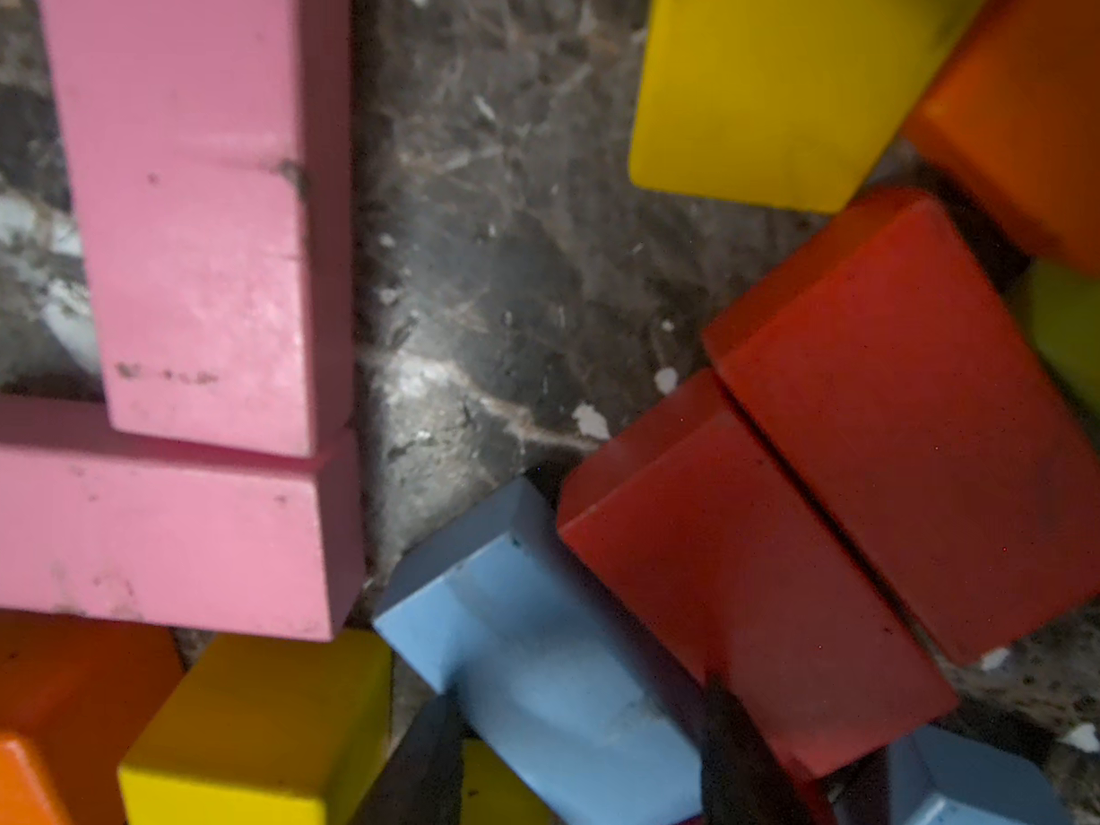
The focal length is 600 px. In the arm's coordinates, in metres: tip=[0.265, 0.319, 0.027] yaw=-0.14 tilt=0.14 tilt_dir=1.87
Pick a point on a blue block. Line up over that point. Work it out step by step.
Blue block: pixel (538, 646)
Spot straight below the gripper: (574, 718)
Error right in the image ≈ -0.005 m
Error up in the image ≈ 0.013 m
Image right, in the arm's axes = (cos(yaw), sin(yaw)) = (cos(-0.14), sin(-0.14)) = (0.990, -0.140)
Image up, in the arm's axes = (-sin(yaw), cos(yaw)) = (0.140, 0.990)
Move = error right × image right + error up × image up = -0.005 × (0.990, -0.140) + 0.013 × (0.140, 0.990) = (-0.003, 0.014) m
Target = tip + move = (0.265, 0.319) + (-0.003, 0.014) = (0.262, 0.333) m
Length of the move = √((-0.003)² + 0.014²) = 0.014 m
Lined up already (within 0.02 m)? 0.014 < 0.02, so yes
